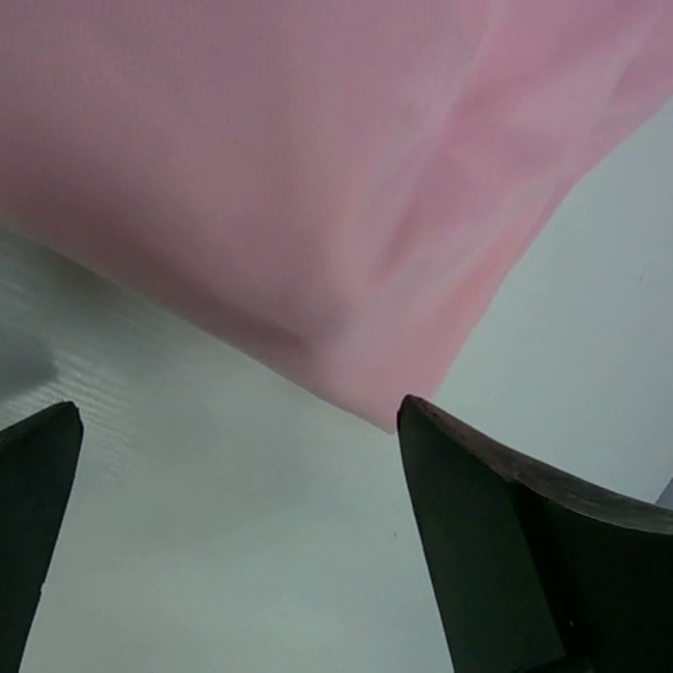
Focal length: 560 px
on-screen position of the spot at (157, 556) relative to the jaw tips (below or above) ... below
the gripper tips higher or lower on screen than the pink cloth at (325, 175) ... lower
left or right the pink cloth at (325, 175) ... right
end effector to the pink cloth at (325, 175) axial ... 3.0 inches
